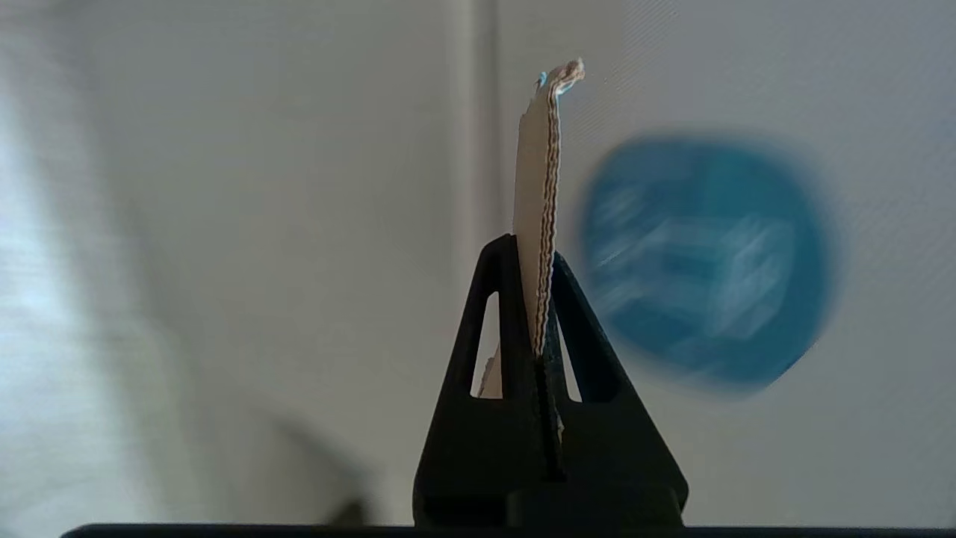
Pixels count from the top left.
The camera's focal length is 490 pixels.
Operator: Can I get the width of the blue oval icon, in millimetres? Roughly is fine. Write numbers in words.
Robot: ninety-two millimetres
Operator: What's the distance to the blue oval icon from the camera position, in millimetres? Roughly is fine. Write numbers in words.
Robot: one hundred seventy-eight millimetres
